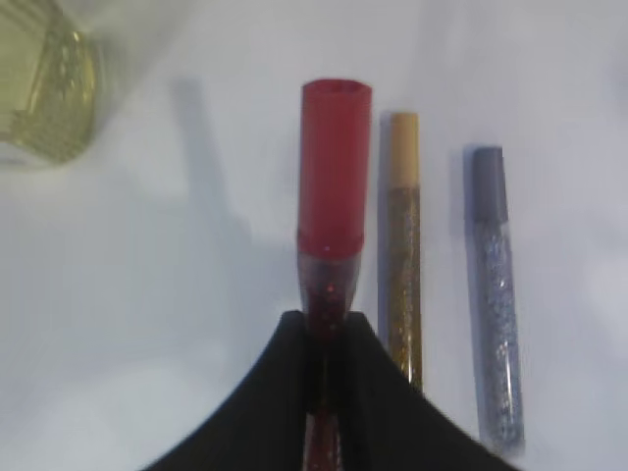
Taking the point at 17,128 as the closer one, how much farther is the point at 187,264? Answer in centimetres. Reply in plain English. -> The camera's distance to the point at 187,264 is greater than its distance to the point at 17,128 by 4.5 centimeters.
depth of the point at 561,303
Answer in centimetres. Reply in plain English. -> In this image, the depth of the point at 561,303 is roughly 21.7 centimeters.
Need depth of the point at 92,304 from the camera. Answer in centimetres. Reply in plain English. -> The point at 92,304 appears at a camera distance of 19.4 centimeters.
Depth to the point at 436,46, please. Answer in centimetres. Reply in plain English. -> Seen from the camera, the point at 436,46 lies at a depth of 21.6 centimeters.
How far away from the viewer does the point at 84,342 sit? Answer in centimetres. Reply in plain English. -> The point at 84,342 lies at roughly 19.3 centimeters from the camera.
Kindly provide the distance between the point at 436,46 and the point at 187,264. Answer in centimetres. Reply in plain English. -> Going straight from the point at 436,46 to the point at 187,264 covers 14.4 centimeters.
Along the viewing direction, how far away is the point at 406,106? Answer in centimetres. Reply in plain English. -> The depth of the point at 406,106 is 21.3 centimeters.
